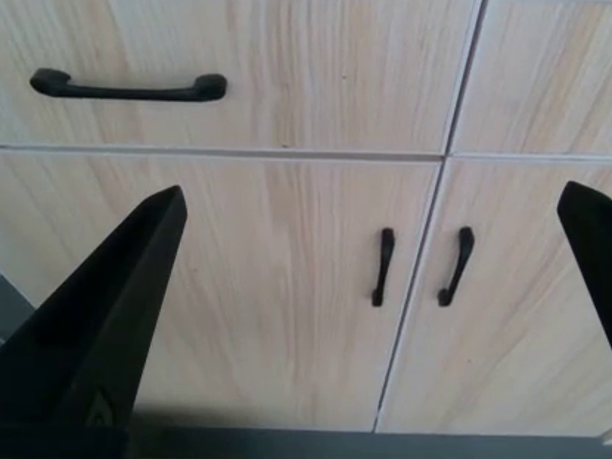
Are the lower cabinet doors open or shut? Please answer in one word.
Shut

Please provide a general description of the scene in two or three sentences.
The photo shows the front of a light wood-grain cabinet fitted with black handles. One handle is mounted horizontally on an upper panel, and two others are mounted roughly vertically on the lower panels. Dark gripper fingers are visible at the left and right edges of the view.

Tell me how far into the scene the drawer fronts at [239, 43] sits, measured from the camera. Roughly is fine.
12 in

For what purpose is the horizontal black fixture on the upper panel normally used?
It is a handle, which is normally gripped in order to pull the panel open.

